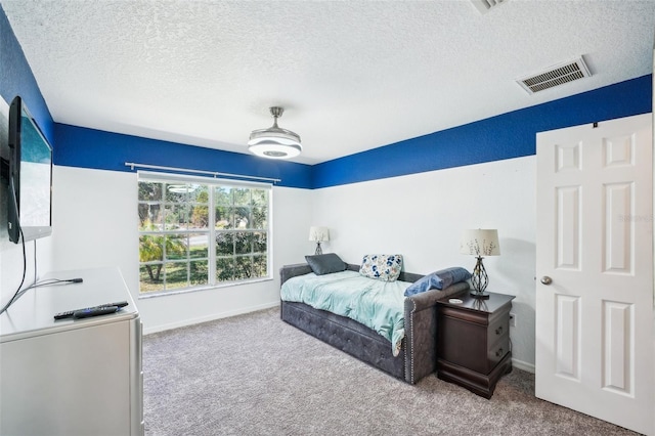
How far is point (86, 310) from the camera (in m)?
1.077
